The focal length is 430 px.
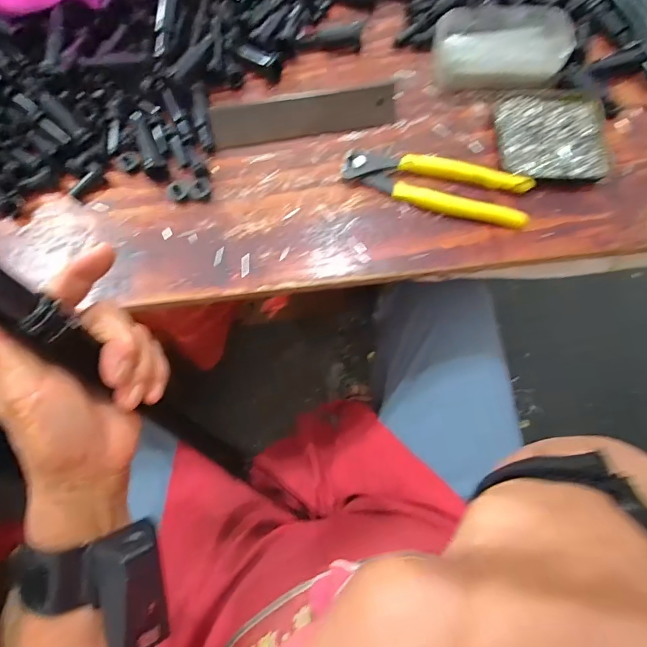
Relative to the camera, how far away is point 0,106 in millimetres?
402

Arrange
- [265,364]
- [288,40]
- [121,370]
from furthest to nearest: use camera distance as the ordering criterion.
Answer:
[265,364], [288,40], [121,370]

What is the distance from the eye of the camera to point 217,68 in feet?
1.38

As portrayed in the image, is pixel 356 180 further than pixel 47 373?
Yes

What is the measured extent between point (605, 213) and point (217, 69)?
15.38 inches

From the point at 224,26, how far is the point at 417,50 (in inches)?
7.76

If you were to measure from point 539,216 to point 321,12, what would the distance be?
31.4 cm

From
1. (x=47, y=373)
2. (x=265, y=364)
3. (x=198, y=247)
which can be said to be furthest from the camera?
(x=265, y=364)

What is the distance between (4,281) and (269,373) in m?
0.89

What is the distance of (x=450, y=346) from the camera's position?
51.9 centimetres

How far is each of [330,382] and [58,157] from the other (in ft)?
2.64

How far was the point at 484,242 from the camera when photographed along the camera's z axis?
0.39 m

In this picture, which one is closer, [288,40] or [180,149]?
[180,149]

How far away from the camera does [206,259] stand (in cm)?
37.4

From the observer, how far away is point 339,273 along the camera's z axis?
377 millimetres

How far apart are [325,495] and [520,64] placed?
513 mm

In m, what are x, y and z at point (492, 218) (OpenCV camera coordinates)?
(0.150, -0.094, 0.382)

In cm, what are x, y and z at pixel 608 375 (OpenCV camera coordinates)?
(106.6, 19.4, 160.3)

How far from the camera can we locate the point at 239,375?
106.4 cm

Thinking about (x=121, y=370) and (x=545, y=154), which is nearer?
(x=121, y=370)

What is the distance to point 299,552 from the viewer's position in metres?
0.43

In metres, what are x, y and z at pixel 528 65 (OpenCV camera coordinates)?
(0.197, -0.249, 0.413)

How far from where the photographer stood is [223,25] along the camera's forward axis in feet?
1.42
